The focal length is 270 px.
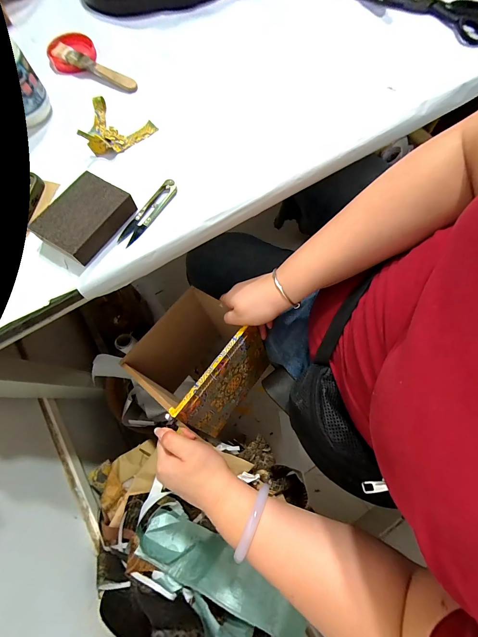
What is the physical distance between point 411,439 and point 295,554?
219 mm

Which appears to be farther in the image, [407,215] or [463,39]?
[463,39]

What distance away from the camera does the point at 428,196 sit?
0.274m

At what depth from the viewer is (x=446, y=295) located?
0.626ft

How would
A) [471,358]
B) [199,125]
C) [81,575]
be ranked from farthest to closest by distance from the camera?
[199,125]
[81,575]
[471,358]

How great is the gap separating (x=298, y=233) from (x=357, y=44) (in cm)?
61.5

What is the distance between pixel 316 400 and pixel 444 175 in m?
0.278

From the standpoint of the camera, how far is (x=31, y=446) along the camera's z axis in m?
0.495

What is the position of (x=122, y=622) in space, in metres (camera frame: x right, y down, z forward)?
(-0.182, 0.476, 0.422)

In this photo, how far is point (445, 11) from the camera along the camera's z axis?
1.379 ft

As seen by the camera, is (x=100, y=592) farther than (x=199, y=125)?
No

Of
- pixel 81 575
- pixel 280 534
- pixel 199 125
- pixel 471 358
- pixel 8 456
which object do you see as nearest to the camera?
pixel 471 358

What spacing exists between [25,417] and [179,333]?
1.092ft

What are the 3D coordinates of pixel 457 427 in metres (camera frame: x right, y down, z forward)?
(0.121, 0.061, 0.150)

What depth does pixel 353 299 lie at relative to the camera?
1.154 ft

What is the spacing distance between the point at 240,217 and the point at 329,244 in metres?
0.119

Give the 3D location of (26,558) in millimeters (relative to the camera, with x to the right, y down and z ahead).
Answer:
(-374, 424, 474)

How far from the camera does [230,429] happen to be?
3.032ft

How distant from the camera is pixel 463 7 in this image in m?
0.424

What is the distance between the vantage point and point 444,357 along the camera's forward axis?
0.171m

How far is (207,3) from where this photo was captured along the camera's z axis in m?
0.445

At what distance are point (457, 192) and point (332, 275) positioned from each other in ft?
0.464

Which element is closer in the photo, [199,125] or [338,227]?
[338,227]
